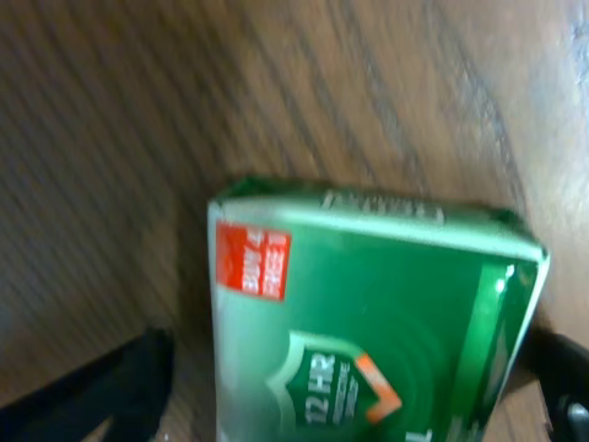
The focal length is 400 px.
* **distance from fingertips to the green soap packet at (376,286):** 41 millimetres
